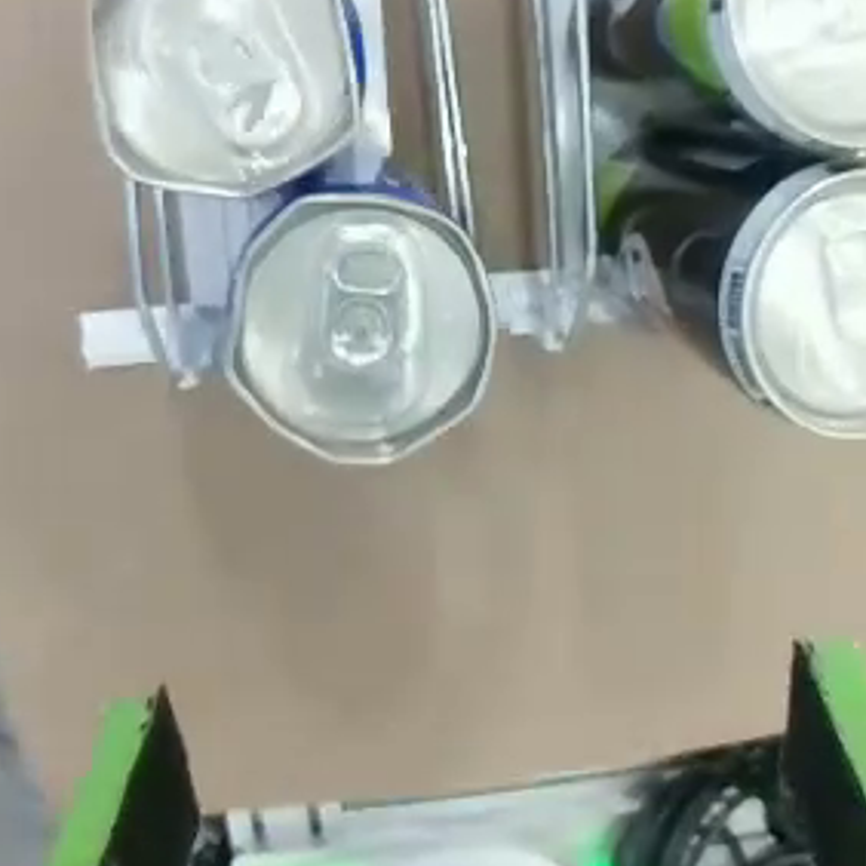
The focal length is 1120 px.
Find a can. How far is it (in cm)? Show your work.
Pixel: (228, 35)
Opposite edges: (93, 61), (363, 61)
Size in pixels = 363 - 93 = 270 px
True size ≈ 4.7 cm
Distance from the camera = focal length · true size / size in pixels = 1120 · 4.7 / 270 = 19.5 cm
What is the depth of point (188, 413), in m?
0.350
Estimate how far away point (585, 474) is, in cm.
36.8
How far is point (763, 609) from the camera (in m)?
0.387
